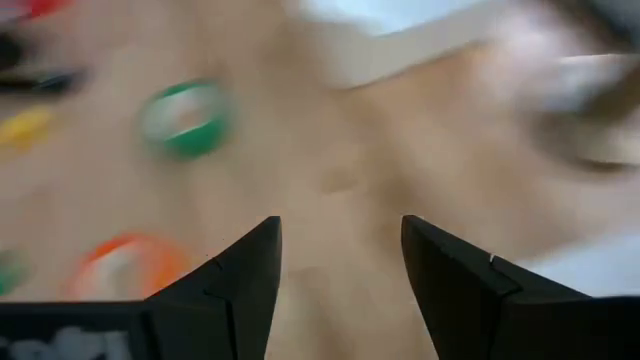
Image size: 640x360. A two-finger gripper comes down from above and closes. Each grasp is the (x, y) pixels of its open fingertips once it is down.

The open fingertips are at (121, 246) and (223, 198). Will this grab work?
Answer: No

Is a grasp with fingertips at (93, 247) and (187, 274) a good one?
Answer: Yes

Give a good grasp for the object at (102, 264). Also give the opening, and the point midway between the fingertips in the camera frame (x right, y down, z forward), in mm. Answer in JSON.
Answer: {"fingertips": [[124, 295], [157, 228]], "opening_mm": 50, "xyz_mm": [-129, 59, 237]}

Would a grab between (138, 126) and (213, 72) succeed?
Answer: No

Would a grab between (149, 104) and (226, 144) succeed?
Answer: Yes

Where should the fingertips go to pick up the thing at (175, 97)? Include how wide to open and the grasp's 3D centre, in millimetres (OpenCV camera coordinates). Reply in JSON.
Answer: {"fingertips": [[153, 150], [234, 96]], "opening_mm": 84, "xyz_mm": [-107, -50, 284]}

